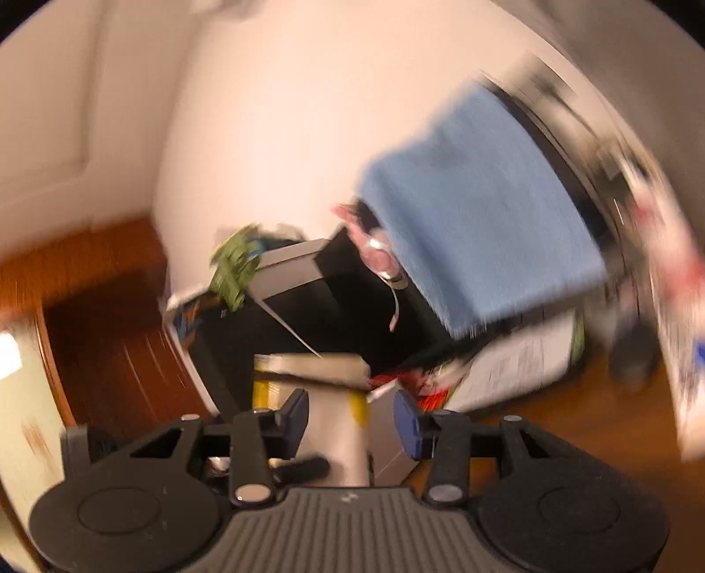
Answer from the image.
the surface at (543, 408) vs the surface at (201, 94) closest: the surface at (543, 408)
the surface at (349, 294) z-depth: 788 mm
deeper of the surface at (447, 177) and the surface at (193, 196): the surface at (193, 196)
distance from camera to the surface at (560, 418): 286 mm
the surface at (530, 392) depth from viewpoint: 360 mm
